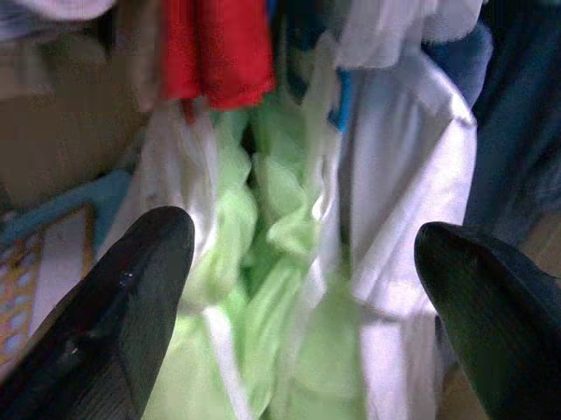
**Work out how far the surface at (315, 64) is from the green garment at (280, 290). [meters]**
0.225 meters.

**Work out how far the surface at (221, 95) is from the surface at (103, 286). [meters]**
0.141 meters.

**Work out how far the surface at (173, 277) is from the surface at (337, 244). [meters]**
0.275 meters.

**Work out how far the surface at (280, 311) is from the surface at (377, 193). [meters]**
0.171 meters.

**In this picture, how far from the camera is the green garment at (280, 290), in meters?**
0.378 meters.

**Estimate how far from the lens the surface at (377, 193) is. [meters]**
0.293 meters.

